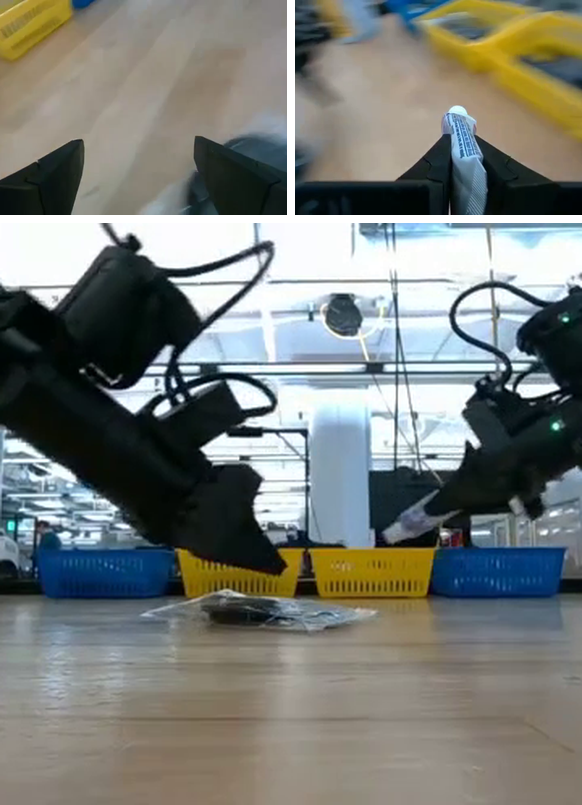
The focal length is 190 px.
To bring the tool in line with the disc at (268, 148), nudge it right.
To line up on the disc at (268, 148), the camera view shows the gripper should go down.
